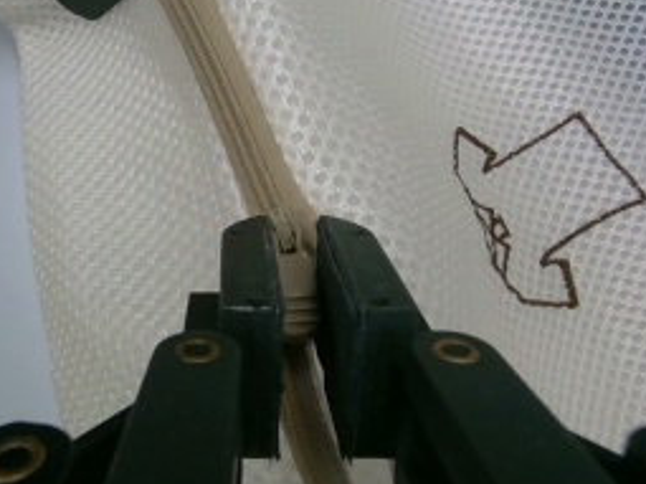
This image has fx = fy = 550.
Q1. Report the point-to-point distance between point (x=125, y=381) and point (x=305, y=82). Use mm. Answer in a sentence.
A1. It comes to 79 mm.

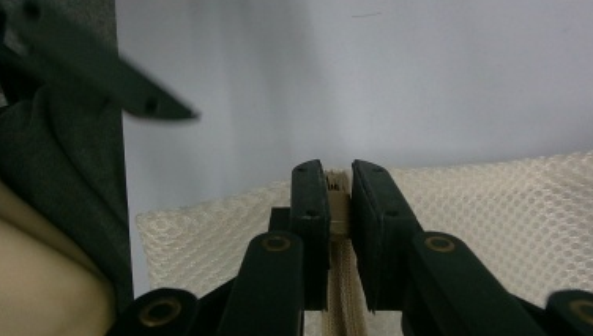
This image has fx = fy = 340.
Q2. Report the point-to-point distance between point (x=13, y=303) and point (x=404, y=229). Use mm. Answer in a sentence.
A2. It comes to 226 mm.

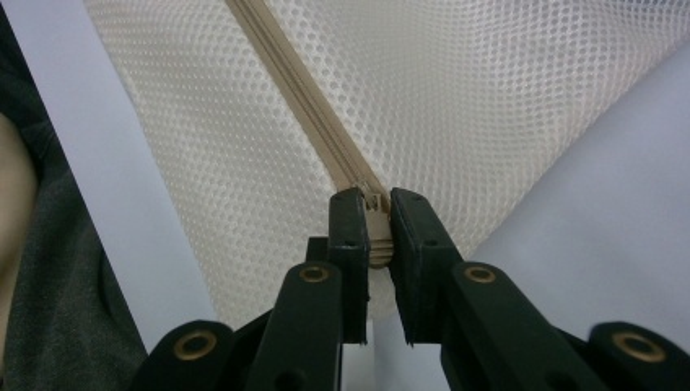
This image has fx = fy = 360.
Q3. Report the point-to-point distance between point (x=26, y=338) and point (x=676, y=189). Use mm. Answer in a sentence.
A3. It comes to 336 mm.

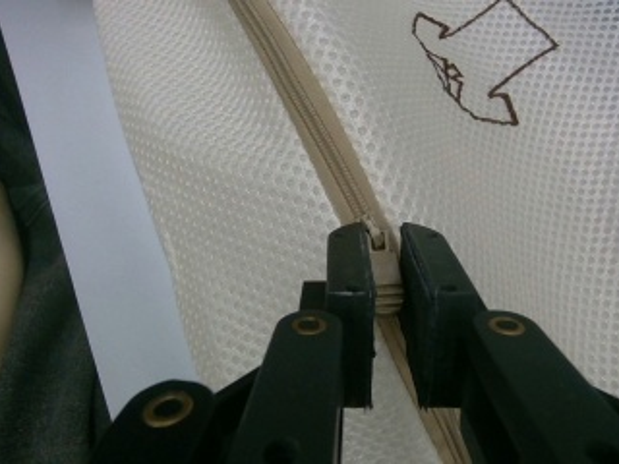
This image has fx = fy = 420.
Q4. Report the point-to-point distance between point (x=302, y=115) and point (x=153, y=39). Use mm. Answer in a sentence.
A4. It comes to 82 mm.

